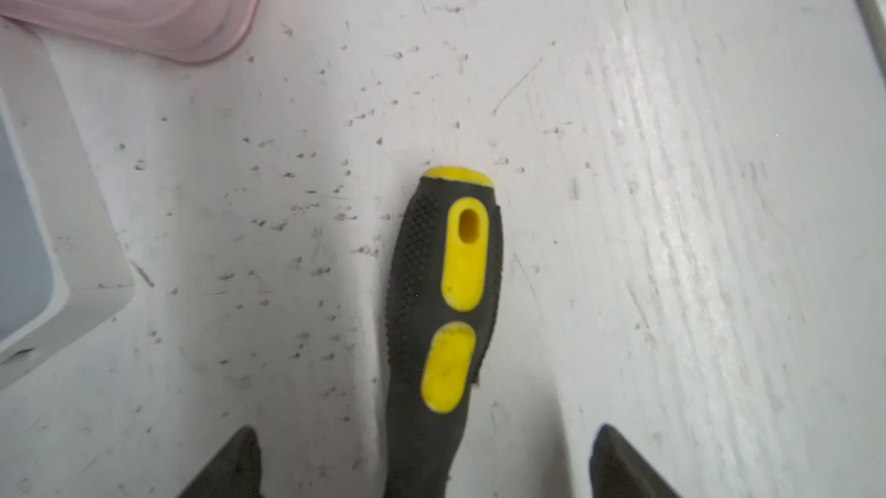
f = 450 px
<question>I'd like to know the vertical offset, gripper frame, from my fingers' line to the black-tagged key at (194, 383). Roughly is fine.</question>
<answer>Black-tagged key not found</answer>
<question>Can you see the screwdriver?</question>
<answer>Yes</answer>
